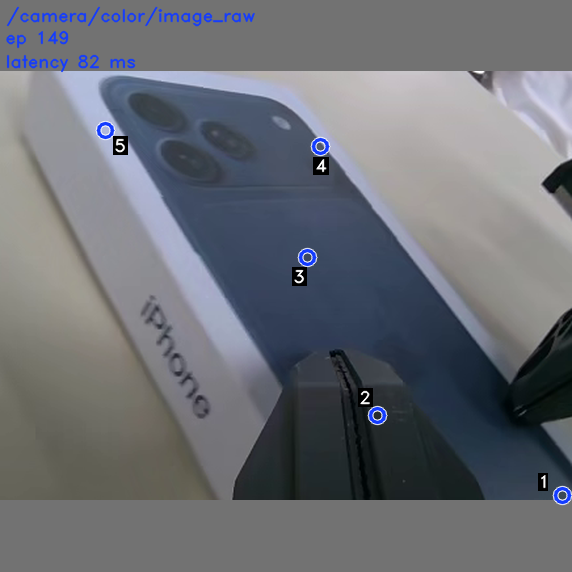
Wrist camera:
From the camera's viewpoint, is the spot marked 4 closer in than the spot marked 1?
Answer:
no
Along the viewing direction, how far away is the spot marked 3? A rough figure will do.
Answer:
Depth: 137 millimeters.
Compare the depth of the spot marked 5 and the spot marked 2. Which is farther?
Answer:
The spot marked 5 is further.
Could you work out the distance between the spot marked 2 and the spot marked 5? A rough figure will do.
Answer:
About 98 millimeters apart.
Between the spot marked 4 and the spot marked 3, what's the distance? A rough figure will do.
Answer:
61 millimeters
